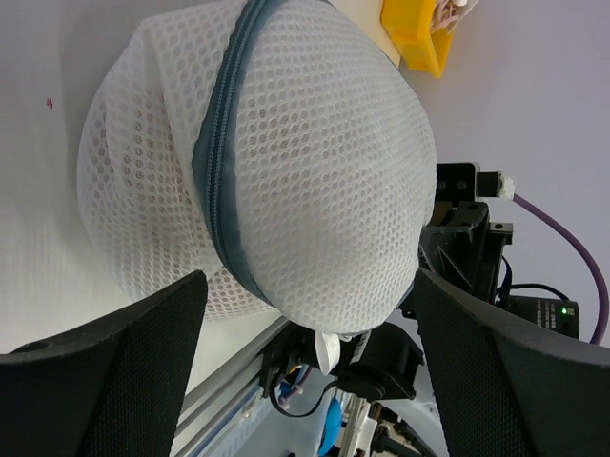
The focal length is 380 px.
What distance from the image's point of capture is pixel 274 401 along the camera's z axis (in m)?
0.425

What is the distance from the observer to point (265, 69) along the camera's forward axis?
123 millimetres

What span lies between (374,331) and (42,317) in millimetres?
366

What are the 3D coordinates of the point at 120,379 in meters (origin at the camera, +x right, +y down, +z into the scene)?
(-0.043, 0.034, 0.083)

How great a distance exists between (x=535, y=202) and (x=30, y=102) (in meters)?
0.701

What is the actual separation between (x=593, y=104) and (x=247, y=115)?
2.207ft

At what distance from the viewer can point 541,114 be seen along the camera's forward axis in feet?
2.000

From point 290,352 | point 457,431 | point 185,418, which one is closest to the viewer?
point 457,431

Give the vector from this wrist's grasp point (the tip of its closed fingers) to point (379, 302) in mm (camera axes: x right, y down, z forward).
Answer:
(34, 15, 24)

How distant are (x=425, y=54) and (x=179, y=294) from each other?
51.4cm

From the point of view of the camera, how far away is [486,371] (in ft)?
0.282

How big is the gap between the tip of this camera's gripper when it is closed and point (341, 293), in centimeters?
1.8

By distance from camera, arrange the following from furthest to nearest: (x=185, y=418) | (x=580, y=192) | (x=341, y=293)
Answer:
(x=580, y=192) → (x=185, y=418) → (x=341, y=293)

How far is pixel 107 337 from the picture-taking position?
0.270 feet

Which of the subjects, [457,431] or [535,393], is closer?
[535,393]

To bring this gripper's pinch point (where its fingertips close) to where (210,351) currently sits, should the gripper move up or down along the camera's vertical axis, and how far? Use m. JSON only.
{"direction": "down", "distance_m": 0.082}

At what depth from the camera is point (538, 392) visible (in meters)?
0.066

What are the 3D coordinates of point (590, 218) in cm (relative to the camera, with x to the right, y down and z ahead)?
(46.1, -2.0, 60.7)

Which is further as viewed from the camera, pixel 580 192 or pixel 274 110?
pixel 580 192

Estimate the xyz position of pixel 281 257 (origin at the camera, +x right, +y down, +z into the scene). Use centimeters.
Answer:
(-1.1, 1.0, 13.9)

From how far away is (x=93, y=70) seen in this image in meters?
0.152

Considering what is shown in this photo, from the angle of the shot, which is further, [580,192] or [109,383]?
[580,192]

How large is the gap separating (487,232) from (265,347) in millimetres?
256

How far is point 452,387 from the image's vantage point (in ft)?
0.352

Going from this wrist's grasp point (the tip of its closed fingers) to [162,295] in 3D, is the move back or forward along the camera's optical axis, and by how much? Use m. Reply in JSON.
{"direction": "back", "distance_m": 0.035}

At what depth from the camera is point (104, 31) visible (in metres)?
0.151

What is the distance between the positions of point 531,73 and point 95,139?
67.7 centimetres
